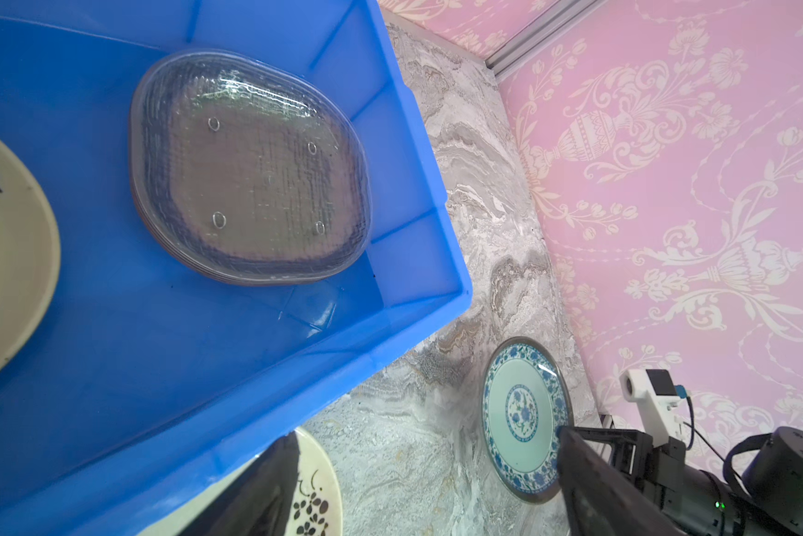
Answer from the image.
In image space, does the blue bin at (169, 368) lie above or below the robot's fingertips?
The blue bin at (169, 368) appears above the robot's fingertips in the image.
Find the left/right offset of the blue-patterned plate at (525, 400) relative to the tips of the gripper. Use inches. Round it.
4 inches to the right to line up with the blue-patterned plate at (525, 400).
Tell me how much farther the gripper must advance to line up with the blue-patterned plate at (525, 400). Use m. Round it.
Around 0.20 metres to go.
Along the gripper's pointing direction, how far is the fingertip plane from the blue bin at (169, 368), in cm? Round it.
Still 7 centimetres.
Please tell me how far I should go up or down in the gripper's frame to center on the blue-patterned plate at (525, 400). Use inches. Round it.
In gripper coordinates, the vertical correction needed to align with the blue-patterned plate at (525, 400) is 8 inches down.
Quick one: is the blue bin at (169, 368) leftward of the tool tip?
Yep.
